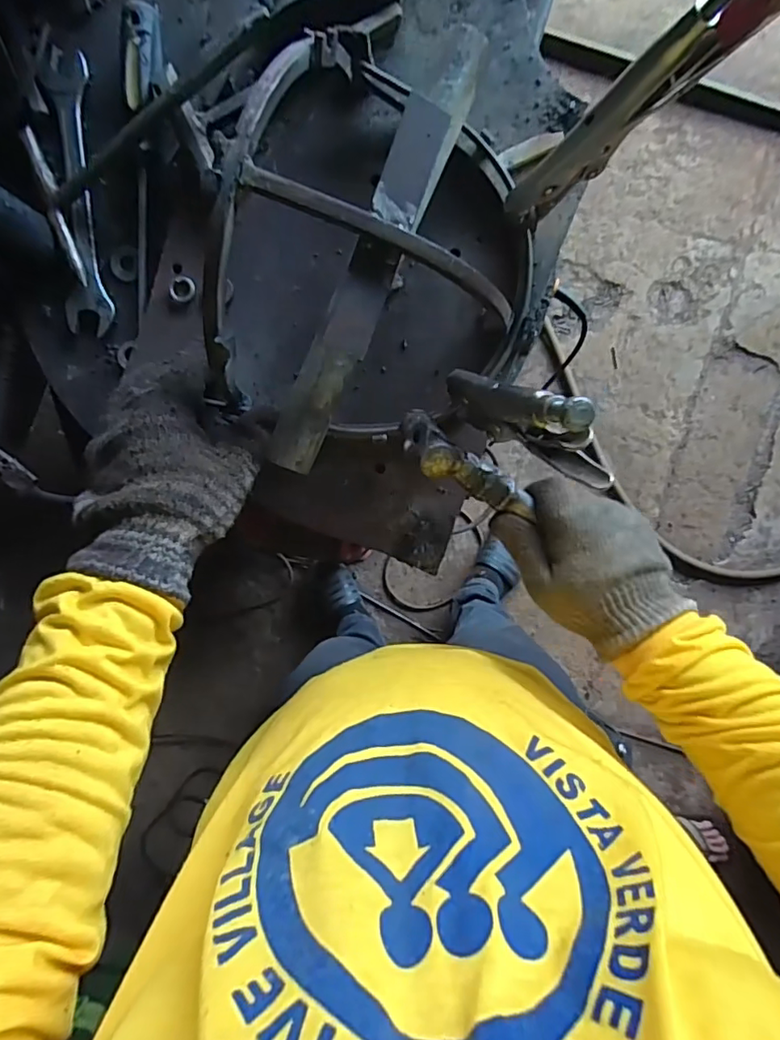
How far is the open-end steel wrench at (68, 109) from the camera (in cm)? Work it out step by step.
Opposite edges: (64, 52), (95, 336)
True size parallel to the image plane: about 22.3 cm
Size in the image = sqrt((95 - 64)^2 + (336 - 52)^2) = 286 px
Focal length: about 550 px
Distance = focal length * true size / size in the image = 550 * 22.3 / 286 = 42.9 cm
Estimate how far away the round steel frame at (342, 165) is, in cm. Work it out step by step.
Opposite edges: (361, 77), (361, 429)
True size parallel to the image plane: about 21.8 cm
Size in the image = 429 - 77 = 352 px
Distance = focal length * true size / size in the image = 550 * 21.8 / 352 = 34.1 cm
